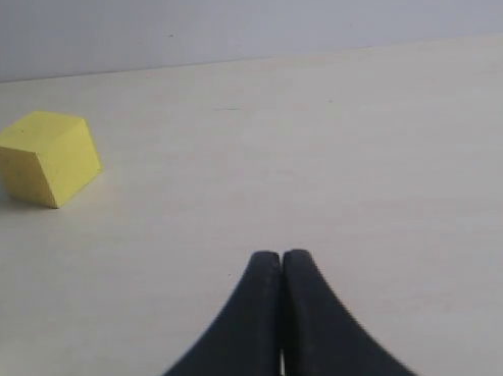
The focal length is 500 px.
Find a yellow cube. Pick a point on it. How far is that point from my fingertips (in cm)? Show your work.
Where the fingertips would meet: at (281, 289), depth ≈ 12.0 cm
Yellow cube: at (44, 155), depth ≈ 42.2 cm
Forward = object depth − fingertip depth = 42.2 − 12.0 = 30.2 cm
Right of the fingertips ≈ -19.4 cm
Down from the fingertips ≈ -2.8 cm
Straight-line distance = √(forward² + right² + down²) = √(30.2² + (-19.4)² + (-2.8)²) = 36.0 cm
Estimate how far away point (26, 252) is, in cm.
40.4
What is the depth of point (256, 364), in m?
0.071
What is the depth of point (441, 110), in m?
0.538
